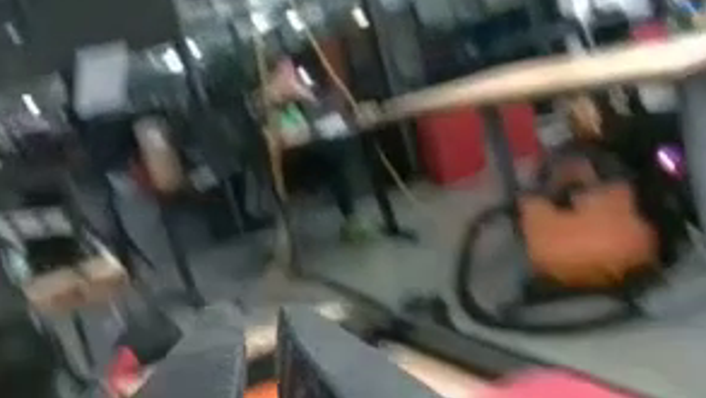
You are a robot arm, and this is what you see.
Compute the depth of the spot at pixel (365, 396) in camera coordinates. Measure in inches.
3.1 in.

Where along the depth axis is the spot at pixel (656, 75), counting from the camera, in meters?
2.717 m.

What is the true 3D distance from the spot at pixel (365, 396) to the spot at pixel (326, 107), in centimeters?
442.2 cm.

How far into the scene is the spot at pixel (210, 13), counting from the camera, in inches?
161.7 in.

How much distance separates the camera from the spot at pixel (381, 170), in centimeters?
476.0 cm.

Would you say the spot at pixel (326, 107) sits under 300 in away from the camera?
Yes.

